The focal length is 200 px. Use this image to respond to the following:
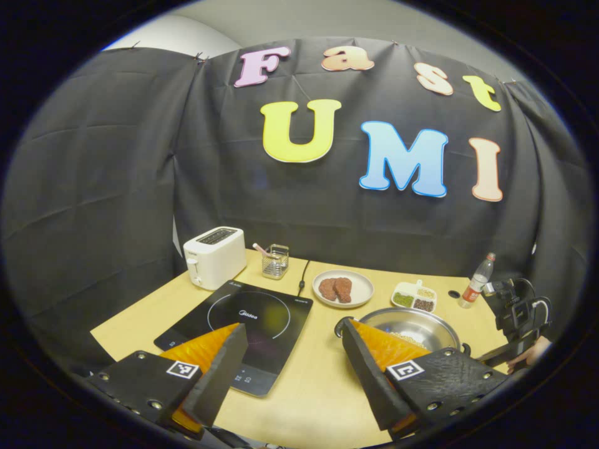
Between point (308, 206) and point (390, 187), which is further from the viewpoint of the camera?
point (308, 206)

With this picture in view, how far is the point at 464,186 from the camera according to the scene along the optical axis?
2.180ft

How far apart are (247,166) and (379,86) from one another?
0.76 m

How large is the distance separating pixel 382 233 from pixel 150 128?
1.36 metres

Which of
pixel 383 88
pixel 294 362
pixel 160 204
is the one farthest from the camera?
pixel 160 204

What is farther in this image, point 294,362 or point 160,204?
point 160,204

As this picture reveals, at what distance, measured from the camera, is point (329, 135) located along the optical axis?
762 mm

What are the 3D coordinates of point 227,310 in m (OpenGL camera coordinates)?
(-0.201, -0.273, -0.482)

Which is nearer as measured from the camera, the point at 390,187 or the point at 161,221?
the point at 390,187

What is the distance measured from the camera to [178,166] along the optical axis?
3.179 feet

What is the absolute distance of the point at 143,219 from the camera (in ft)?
2.70

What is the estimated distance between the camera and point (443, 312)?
0.51 metres

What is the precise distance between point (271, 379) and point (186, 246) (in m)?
0.54

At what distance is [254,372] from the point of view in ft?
0.94

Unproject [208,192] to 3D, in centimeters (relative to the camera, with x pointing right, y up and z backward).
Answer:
(-48.7, 19.9, -98.2)

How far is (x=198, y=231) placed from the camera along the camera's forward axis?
1049 millimetres

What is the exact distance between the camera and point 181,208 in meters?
1.02

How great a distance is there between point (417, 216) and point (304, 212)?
0.51m

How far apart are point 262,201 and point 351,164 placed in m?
0.45

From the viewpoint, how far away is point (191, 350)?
90 mm

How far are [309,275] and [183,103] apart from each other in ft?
4.34

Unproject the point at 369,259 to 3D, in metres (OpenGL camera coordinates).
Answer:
(0.328, -0.183, -0.885)

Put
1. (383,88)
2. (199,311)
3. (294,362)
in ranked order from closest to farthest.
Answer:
1. (294,362)
2. (199,311)
3. (383,88)
